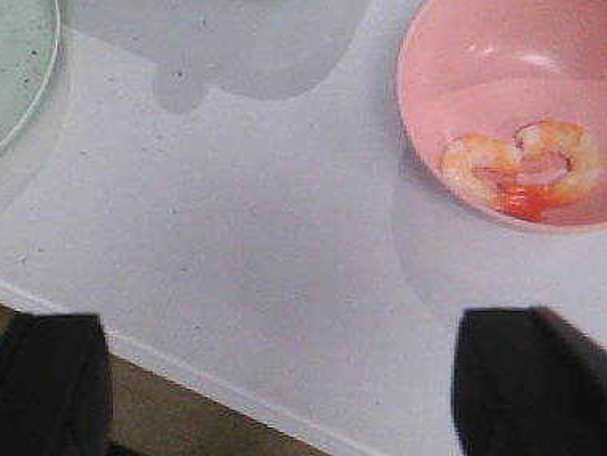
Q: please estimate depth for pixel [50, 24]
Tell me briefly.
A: Around 41.4 centimeters.
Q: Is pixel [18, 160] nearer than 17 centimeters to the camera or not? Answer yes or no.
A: no
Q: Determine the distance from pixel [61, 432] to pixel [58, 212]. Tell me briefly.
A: Around 32.3 centimeters.
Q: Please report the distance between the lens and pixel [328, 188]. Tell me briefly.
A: 40.1 centimeters.
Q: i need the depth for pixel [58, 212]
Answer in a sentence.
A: The depth is 39.4 centimeters.
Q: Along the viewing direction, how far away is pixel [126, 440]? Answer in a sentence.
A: That's 112.5 centimeters.
